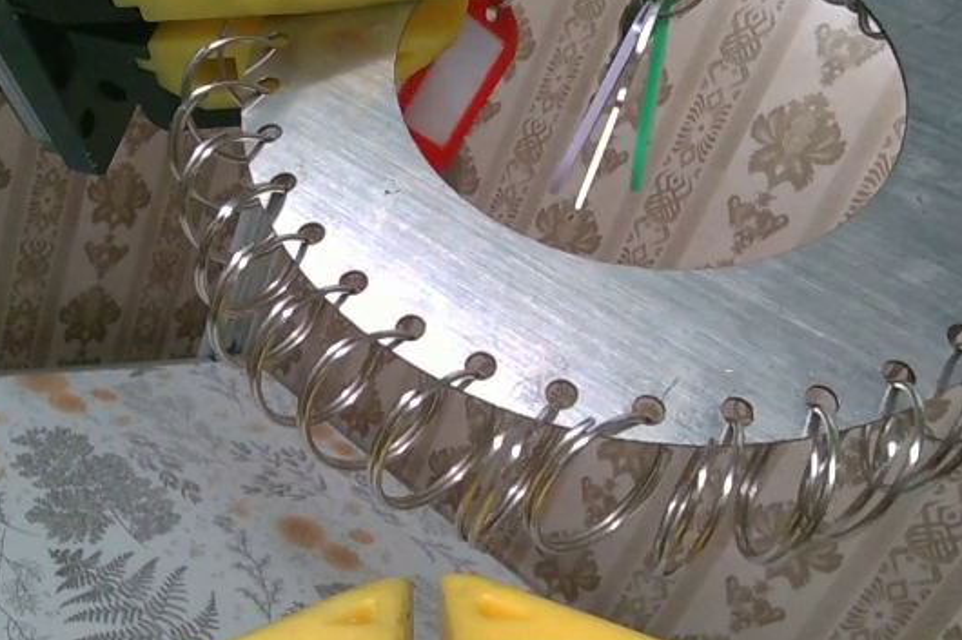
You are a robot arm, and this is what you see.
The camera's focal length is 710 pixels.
- Would moving the gripper 7.6 cm in its pointing direction leave it still before the red tag located at (x=451, y=78)?
- yes
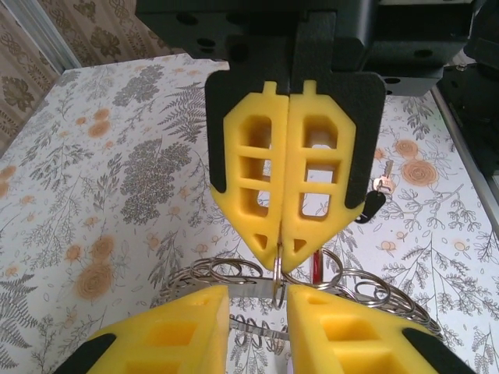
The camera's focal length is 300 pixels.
- Would moving the gripper 10 cm in its pointing direction leave it still before the black-headed key located at (x=374, y=204)?
- yes
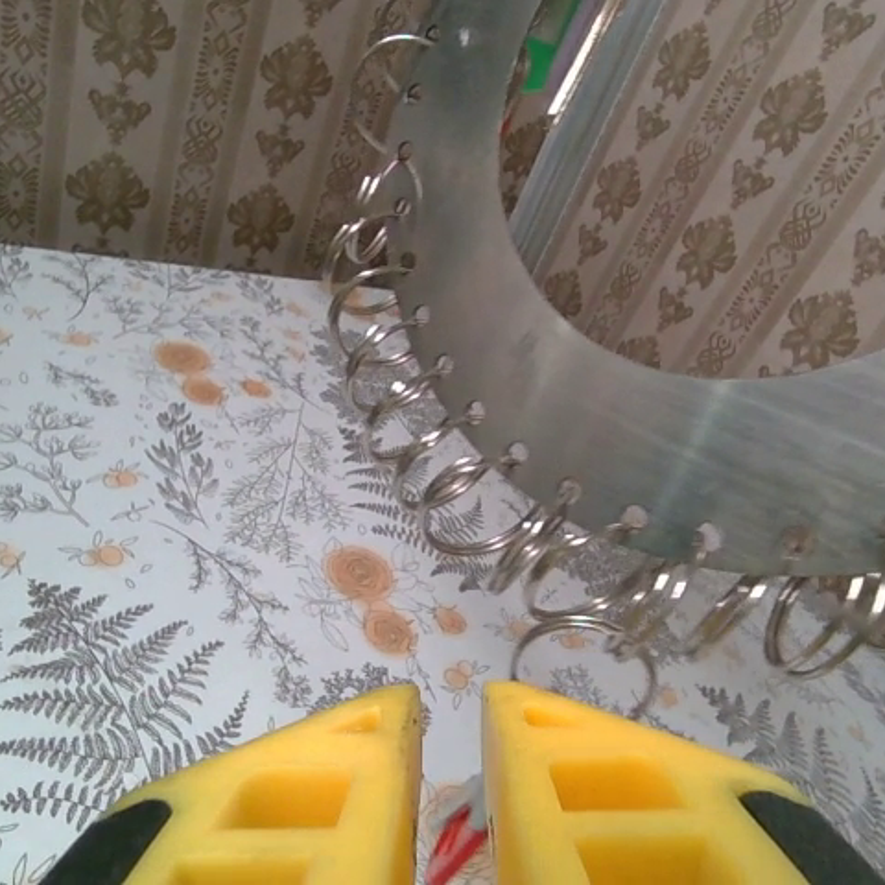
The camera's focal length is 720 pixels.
- Would moving the gripper 26 cm in its pointing direction leave it still before the small red key located at (x=454, y=849)?
- no
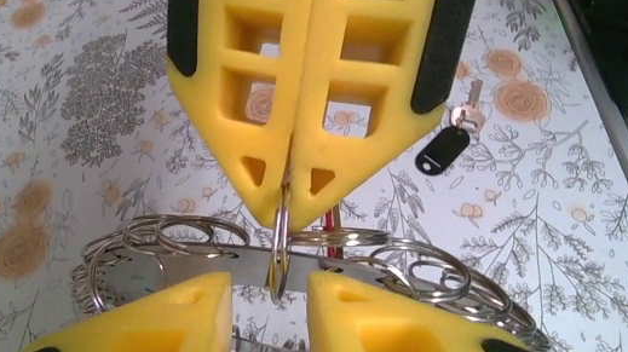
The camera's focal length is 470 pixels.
- Would moving the gripper 50 cm in its pointing direction leave it still before the black tag located at (x=442, y=150)?
- no
